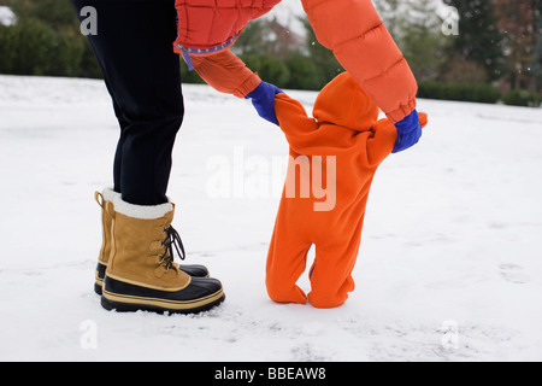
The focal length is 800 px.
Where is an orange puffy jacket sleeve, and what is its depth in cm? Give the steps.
Pixel: (225, 74)
Edge pixels: (190, 57), (257, 86)
Size in pixels = sqrt((257 - 190)**2 + (86 - 57)**2) = 73 px
Physical size ~ 18.3 cm
Distance from the camera = focal length * physical size / size in pixels = 800 * 18.3 / 73 = 200.5 cm
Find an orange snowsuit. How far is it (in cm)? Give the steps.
Pixel: (331, 205)
Edge pixels: (302, 302), (348, 75)
Size in pixels = sqrt((348 - 302)**2 + (302 - 75)**2) = 232 px
Physical size ~ 57.3 cm
Distance from the camera = focal length * physical size / size in pixels = 800 * 57.3 / 232 = 197.6 cm
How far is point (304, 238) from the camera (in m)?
2.008
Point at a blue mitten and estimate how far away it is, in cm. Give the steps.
Pixel: (265, 101)
Edge pixels: (261, 82), (271, 122)
Size in pixels = sqrt((271 - 261)**2 + (122 - 82)**2) = 41 px
Physical size ~ 10.4 cm
Distance from the camera = focal length * physical size / size in pixels = 800 * 10.4 / 41 = 202.9 cm
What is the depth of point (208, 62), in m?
2.010
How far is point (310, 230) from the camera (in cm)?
199.0
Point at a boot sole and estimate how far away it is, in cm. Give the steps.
Pixel: (159, 304)
Edge pixels: (101, 303), (222, 302)
Size in pixels = sqrt((222 - 101)**2 + (303 - 302)**2) = 121 px
Physical size ~ 29.9 cm
Distance from the camera = focal length * physical size / size in pixels = 800 * 29.9 / 121 = 197.7 cm
